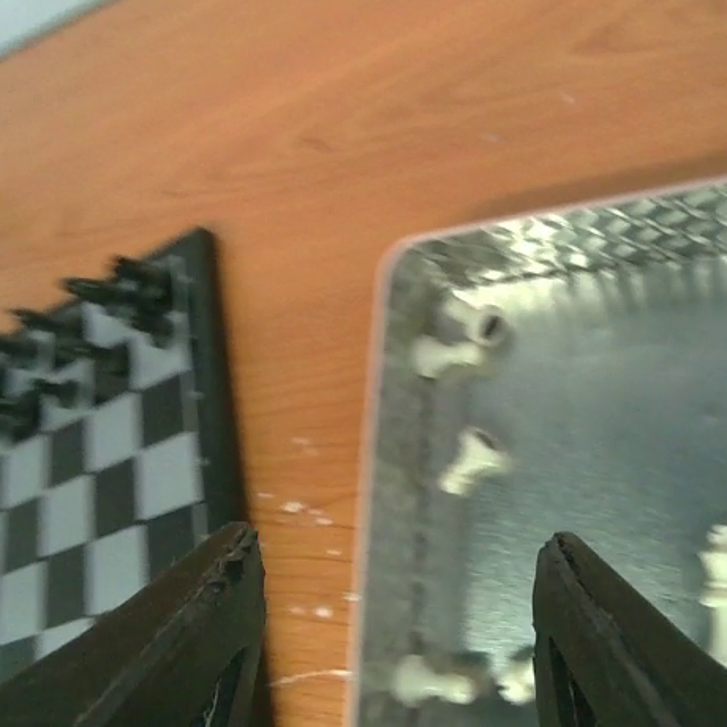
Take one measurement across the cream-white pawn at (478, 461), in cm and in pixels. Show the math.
True span: about 2.5 cm
Endpoints: (463, 495), (491, 436)
Span in pixels = sqrt((491 - 463)^2 + (495 - 436)^2) = 65 px
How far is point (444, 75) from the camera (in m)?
0.295
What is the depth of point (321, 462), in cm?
25.9
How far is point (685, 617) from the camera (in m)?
0.182
